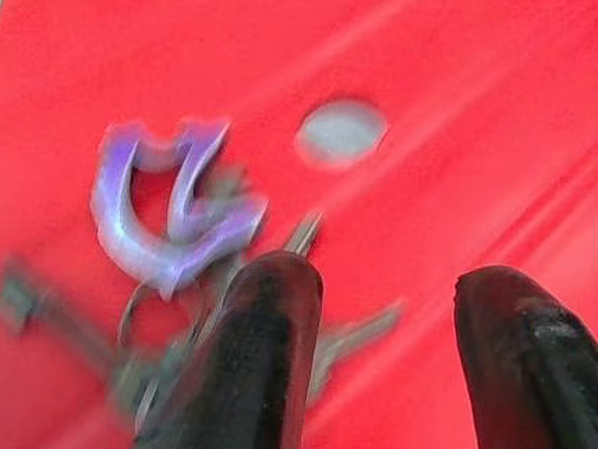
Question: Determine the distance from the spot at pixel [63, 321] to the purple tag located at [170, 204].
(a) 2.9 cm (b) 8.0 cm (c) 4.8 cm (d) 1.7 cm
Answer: (c)

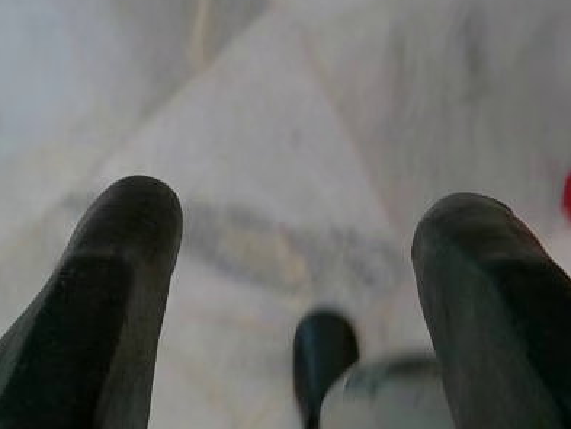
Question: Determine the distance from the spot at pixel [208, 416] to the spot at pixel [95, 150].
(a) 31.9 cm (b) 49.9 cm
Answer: (a)

